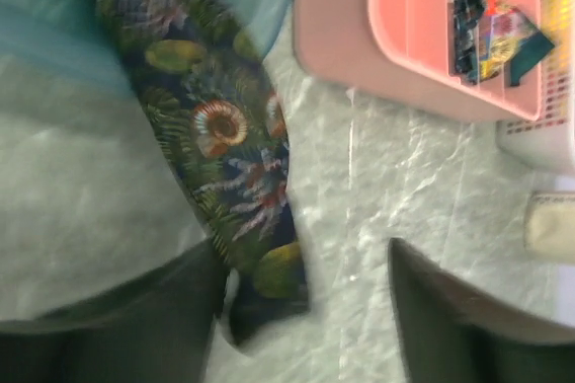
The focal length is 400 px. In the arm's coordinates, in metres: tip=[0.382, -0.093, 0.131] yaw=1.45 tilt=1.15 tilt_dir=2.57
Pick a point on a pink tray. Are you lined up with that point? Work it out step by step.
Pink tray: at (375, 9)
Spot straight below the gripper: (173, 238)
Gap right in the image ~ 0.077 m
Gap up in the image ~ 0.137 m
Image right, in the arm's axes = (cos(yaw), sin(yaw)) = (cos(1.45), sin(1.45)) = (0.121, 0.993)
Image up, in the arm's axes = (-sin(yaw), cos(yaw)) = (-0.993, 0.121)
Move = gap right * image right + gap up * image up = 0.077 * (0.121, 0.993) + 0.137 * (-0.993, 0.121) = (-0.127, 0.093) m
New position = tip + move = (0.382, -0.093) + (-0.127, 0.093) = (0.255, 0.000) m
Length of the move = sqrt((-0.127)**2 + 0.093**2) = 0.157 m
Lined up (within 0.02 m)? 0.157 >= 0.02, so no
